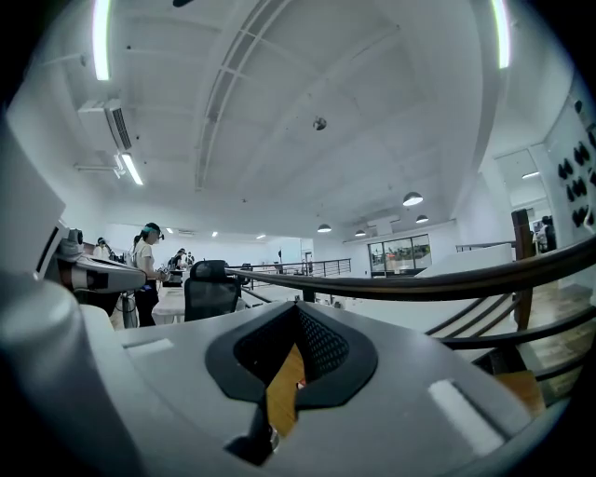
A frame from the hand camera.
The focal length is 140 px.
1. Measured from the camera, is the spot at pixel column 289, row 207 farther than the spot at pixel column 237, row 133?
yep
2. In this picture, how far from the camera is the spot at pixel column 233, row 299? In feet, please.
2.9 feet
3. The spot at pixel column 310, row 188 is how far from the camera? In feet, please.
13.3 feet
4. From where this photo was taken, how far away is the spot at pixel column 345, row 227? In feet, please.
20.0 feet
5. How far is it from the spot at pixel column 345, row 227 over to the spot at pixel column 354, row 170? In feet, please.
10.4 feet
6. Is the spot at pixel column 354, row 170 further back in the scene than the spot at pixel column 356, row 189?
nope
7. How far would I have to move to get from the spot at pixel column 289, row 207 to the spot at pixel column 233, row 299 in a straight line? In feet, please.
13.7 feet
